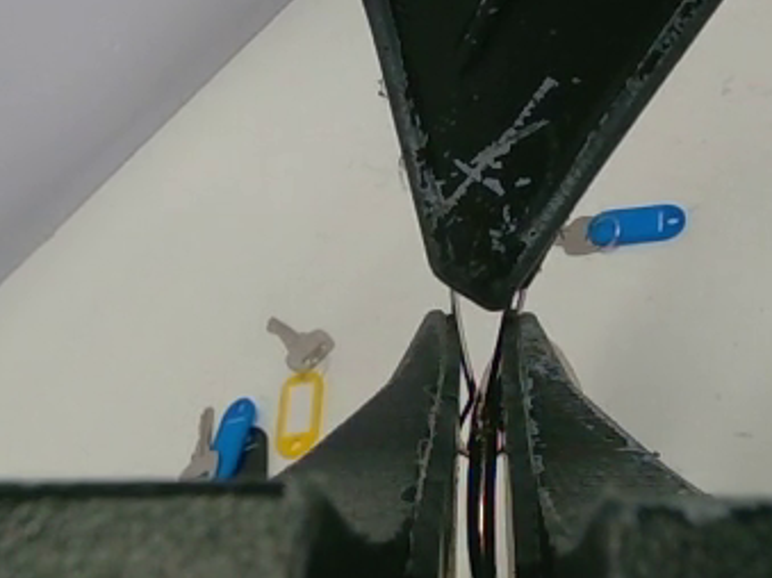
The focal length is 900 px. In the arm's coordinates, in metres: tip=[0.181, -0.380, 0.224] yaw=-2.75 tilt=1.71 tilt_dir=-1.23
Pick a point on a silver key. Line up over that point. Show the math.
Silver key: at (306, 349)
Going straight down, the gripper lands at: (493, 331)
Offset right in the picture ≈ -0.180 m
Offset up in the picture ≈ 0.204 m, after correcting for the viewing angle (in raw pixels, the point is below the landing spot)
Picture right, in the arm's axes = (cos(yaw), sin(yaw)) = (cos(-2.75), sin(-2.75)) = (-0.924, -0.382)
Picture up, in the arm's axes = (-sin(yaw), cos(yaw)) = (0.382, -0.924)
Move = offset right × picture right + offset up × picture up = -0.180 × (-0.924, -0.382) + 0.204 × (0.382, -0.924) = (0.244, -0.120) m
New position = tip + move = (0.181, -0.380) + (0.244, -0.120) = (0.425, -0.500) m
Distance to move = √(0.244² + (-0.120)²) = 0.272 m
Already lined up (within 0.02 m)? 0.272 ≥ 0.02, so no
